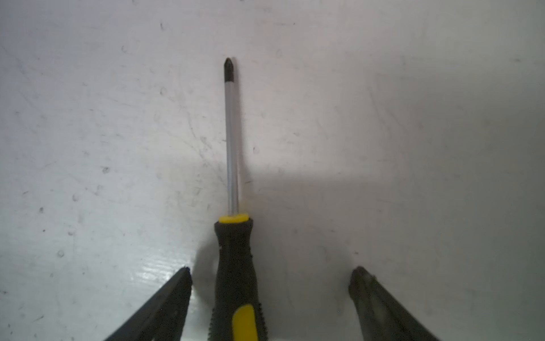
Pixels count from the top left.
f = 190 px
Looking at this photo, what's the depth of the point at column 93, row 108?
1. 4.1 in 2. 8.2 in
1
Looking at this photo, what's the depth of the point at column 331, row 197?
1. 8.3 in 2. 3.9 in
2
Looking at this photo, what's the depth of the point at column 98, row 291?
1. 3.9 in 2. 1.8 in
1
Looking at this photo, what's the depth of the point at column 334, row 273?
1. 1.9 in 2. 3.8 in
2
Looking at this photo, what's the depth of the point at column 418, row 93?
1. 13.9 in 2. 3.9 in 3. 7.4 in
2
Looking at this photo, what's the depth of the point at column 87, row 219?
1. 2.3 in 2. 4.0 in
2
